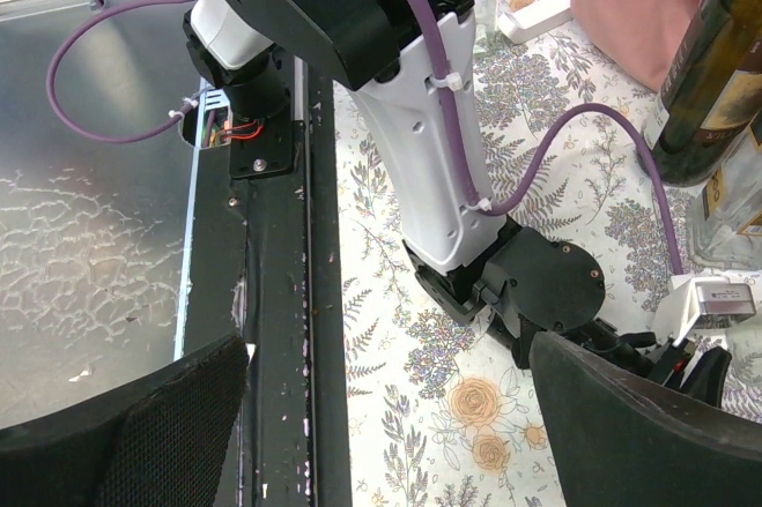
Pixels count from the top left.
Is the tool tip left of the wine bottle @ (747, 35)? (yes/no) yes
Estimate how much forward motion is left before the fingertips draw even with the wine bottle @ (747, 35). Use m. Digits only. 0.248
